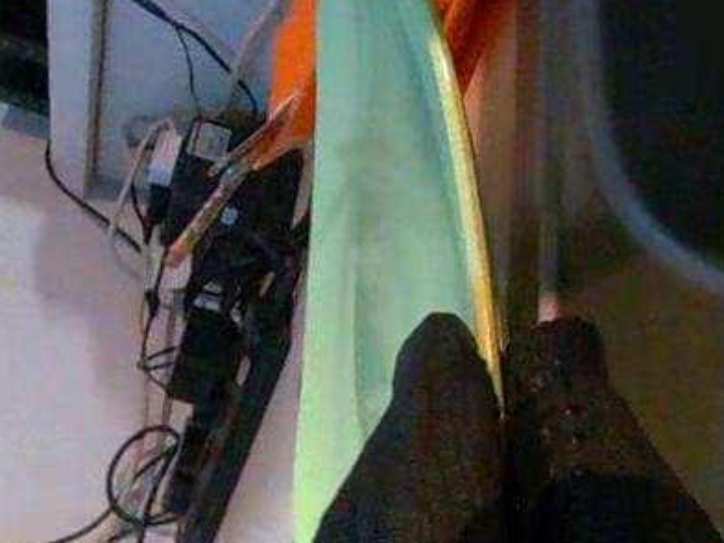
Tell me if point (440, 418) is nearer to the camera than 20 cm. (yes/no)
Yes.

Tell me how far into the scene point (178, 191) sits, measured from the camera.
71.2 cm.

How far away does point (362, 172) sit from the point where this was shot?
21.2 cm.

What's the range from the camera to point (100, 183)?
91.7 cm.

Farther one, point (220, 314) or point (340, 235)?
Point (220, 314).

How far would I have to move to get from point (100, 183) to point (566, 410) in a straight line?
91.4 cm.

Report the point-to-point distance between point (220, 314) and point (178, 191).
16.0 cm.

